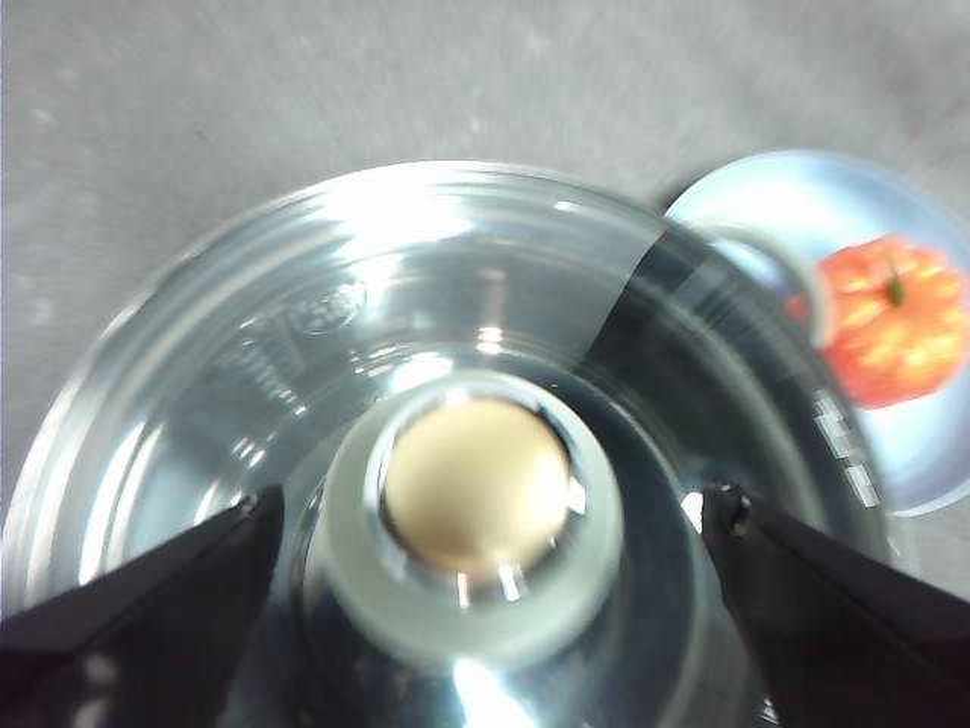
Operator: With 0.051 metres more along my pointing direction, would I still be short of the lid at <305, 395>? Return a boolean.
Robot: True
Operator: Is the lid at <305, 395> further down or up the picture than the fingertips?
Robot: Up
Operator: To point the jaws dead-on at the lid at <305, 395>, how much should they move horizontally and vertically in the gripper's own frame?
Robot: Left 0.069 metres; down 0.025 metres
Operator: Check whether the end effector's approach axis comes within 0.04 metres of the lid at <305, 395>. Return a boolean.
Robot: False
